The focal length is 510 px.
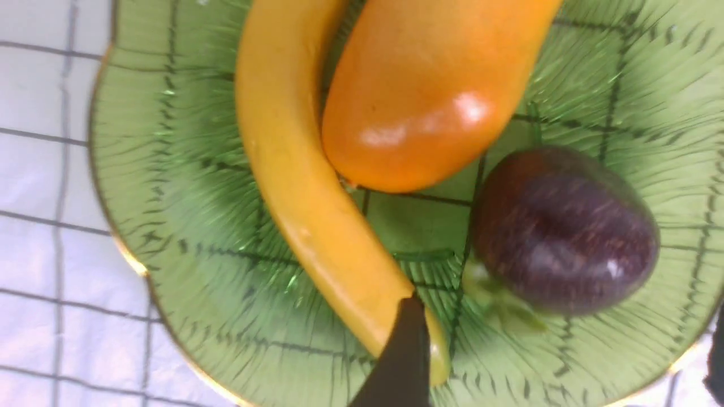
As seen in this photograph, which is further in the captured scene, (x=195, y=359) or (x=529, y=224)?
(x=195, y=359)

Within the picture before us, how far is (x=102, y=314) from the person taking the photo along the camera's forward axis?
25.4 cm

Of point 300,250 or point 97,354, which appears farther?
point 97,354

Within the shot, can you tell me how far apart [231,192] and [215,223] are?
1.6 cm

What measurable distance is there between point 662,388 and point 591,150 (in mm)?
107

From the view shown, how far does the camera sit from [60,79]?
0.23 m

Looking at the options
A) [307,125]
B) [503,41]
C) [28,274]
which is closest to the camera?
[503,41]

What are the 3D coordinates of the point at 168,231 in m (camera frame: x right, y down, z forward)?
(-0.092, 0.008, 0.231)

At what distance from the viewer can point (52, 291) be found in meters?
0.25

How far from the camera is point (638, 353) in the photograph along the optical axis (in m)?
0.20

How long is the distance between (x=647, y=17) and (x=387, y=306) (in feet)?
0.50

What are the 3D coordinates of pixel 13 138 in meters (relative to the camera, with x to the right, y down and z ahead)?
(-0.165, -0.034, 0.236)

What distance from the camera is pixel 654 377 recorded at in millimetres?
196

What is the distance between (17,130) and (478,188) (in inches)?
8.29

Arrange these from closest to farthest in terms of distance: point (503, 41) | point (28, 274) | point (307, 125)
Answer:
point (503, 41)
point (307, 125)
point (28, 274)

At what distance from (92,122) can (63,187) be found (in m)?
0.04

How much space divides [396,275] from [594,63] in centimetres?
11.6

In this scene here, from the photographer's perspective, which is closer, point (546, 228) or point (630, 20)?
point (546, 228)

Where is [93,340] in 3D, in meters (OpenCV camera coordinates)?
(-0.138, 0.063, 0.254)

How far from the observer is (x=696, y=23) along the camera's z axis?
19.3 centimetres

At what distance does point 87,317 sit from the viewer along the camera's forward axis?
9.97 inches

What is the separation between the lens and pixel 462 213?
0.23 m

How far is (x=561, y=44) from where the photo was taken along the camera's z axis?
0.21 m
